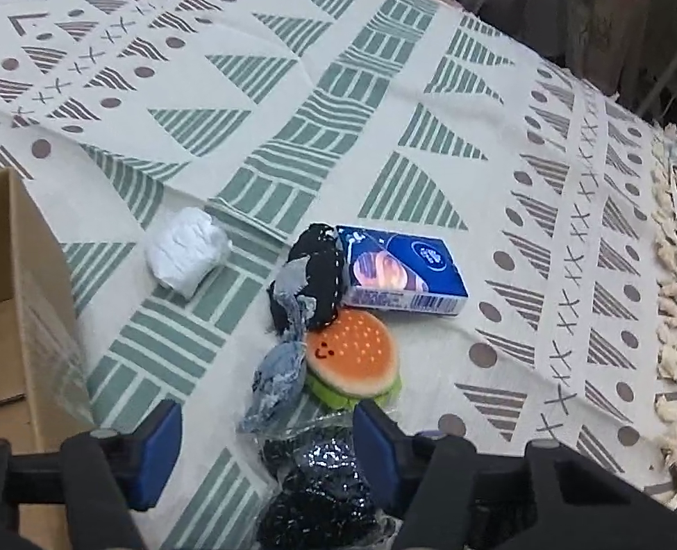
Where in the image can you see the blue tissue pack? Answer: 405,277
